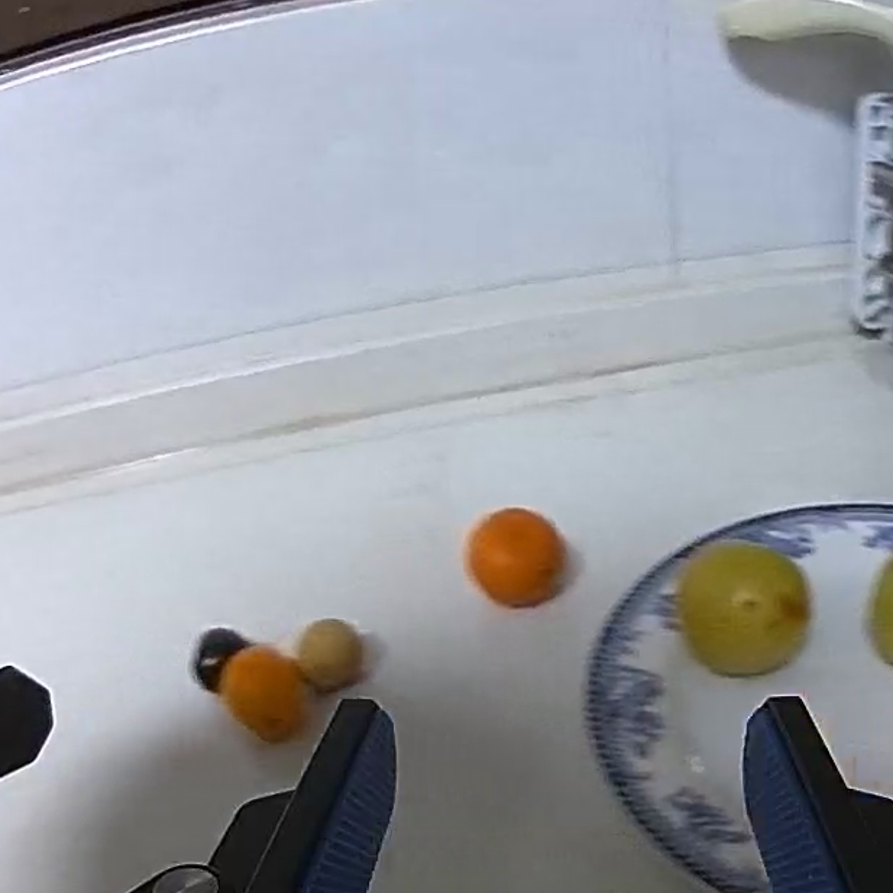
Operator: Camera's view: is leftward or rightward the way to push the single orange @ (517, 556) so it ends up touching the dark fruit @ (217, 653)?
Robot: Leftward
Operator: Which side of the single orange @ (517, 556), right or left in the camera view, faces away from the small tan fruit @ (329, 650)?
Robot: Right
